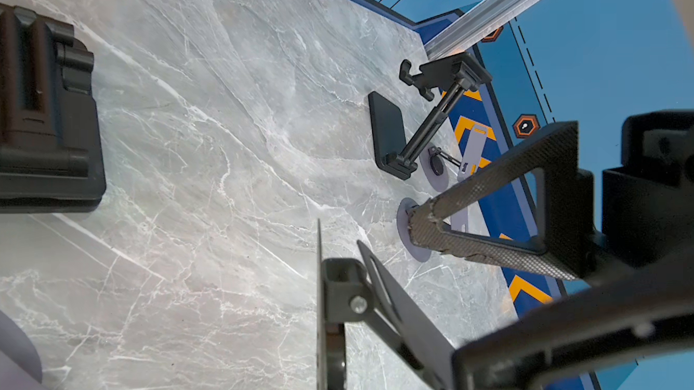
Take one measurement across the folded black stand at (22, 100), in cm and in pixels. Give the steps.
Physical size ≈ 11.1 cm
Edges: (20, 6), (25, 212)
Size in the image = √((25 - 20)² + (212 - 6)²) = 206 px
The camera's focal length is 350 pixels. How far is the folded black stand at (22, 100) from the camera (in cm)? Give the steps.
Distance from the camera = focal length · physical size / size in the image = 350 · 11.1 / 206 = 18.9 cm
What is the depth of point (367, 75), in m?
0.515
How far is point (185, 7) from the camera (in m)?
0.322
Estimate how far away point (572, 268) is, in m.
0.158
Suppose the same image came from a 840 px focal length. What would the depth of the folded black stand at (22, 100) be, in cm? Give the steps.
Distance from the camera = focal length · physical size / size in the image = 840 · 11.1 / 206 = 45.3 cm
